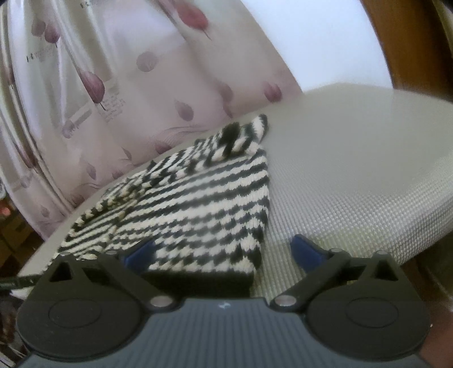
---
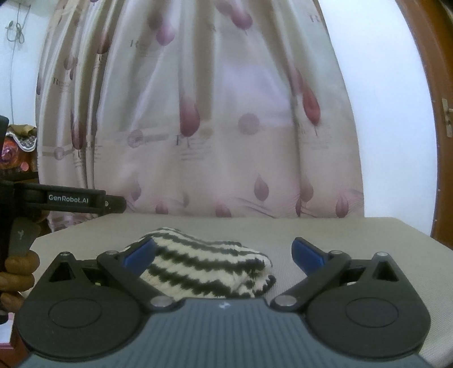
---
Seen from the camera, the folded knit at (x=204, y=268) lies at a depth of 9.5 in.
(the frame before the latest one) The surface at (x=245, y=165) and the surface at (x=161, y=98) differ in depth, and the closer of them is the surface at (x=245, y=165).
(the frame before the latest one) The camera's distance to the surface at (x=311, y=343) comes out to 1.5 in.
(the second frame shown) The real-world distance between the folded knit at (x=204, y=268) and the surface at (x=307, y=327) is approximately 8.3 in.
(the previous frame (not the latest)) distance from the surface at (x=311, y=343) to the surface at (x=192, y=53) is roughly 29.2 in
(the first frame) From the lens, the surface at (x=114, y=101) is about 24.4 in away.
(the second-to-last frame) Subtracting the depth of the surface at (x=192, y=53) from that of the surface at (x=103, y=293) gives -20.8 in.
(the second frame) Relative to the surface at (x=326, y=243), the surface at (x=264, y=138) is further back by 9.1 in.
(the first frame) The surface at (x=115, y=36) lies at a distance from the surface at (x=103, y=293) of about 32.5 in.
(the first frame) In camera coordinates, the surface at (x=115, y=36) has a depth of 20.5 in.
